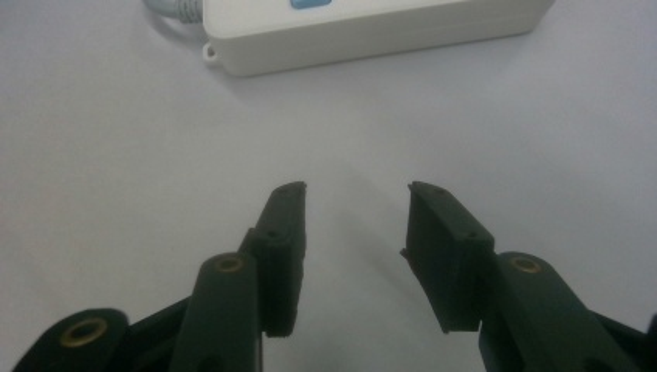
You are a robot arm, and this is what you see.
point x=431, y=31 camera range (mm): 159
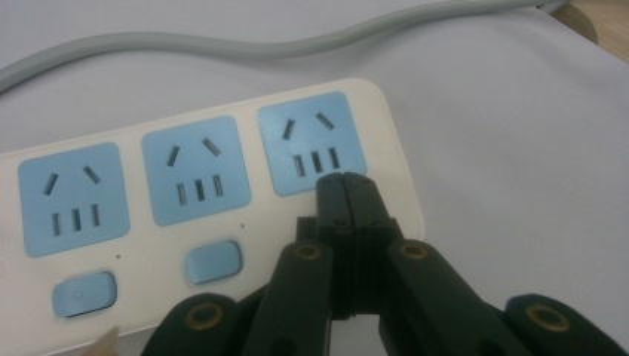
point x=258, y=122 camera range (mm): 118
